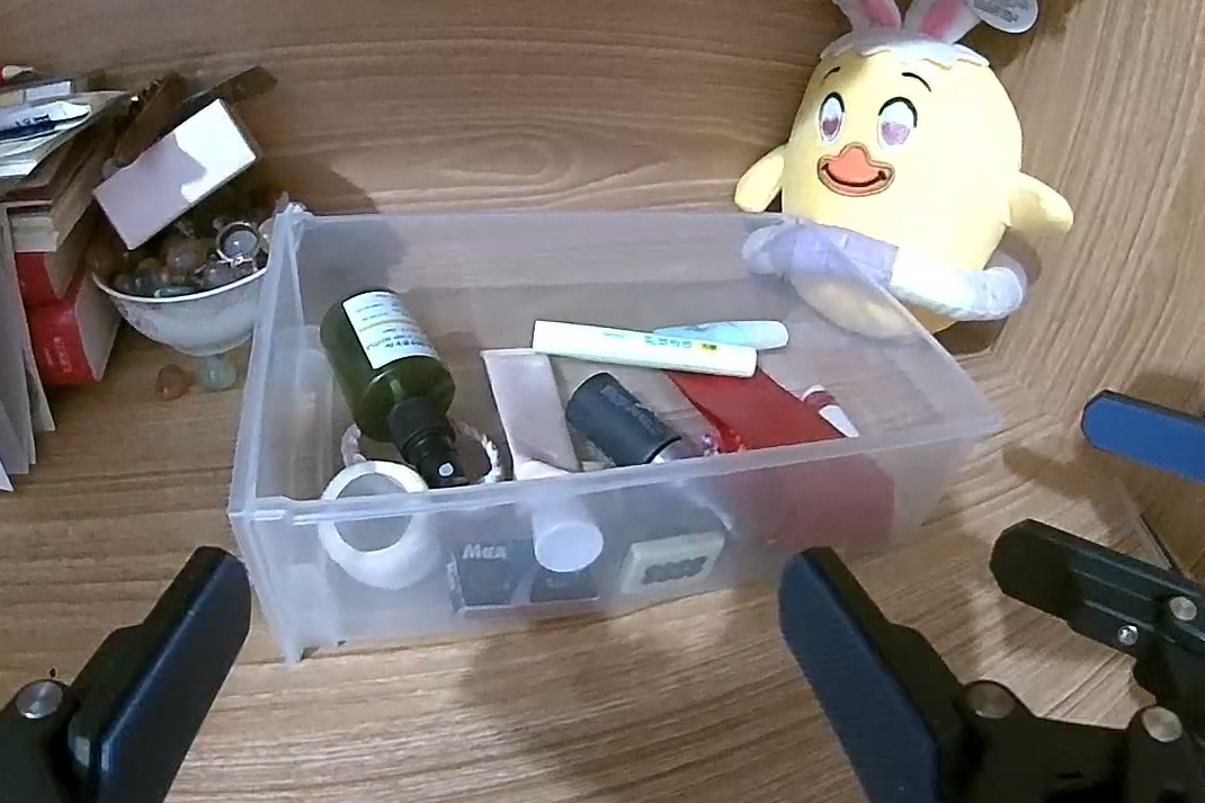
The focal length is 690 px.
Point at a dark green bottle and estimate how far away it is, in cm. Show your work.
Position in the image: (393, 381)
Opposite edges: (353, 414), (448, 371)
Apparent size = √((448 - 353)² + (414 - 371)²) = 104 px
True size ≈ 3.9 cm
Distance from the camera = focal length · true size / apparent size = 690 · 3.9 / 104 = 25.9 cm
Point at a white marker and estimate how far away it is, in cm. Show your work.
Position in the image: (562, 340)
Opposite edges: (533, 335), (757, 365)
Apparent size = √((757 - 533)² + (365 - 335)²) = 226 px
True size ≈ 10.8 cm
Distance from the camera = focal length · true size / apparent size = 690 · 10.8 / 226 = 33.0 cm
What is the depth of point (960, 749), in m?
0.055
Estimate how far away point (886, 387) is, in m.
0.274
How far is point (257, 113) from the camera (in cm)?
33.4
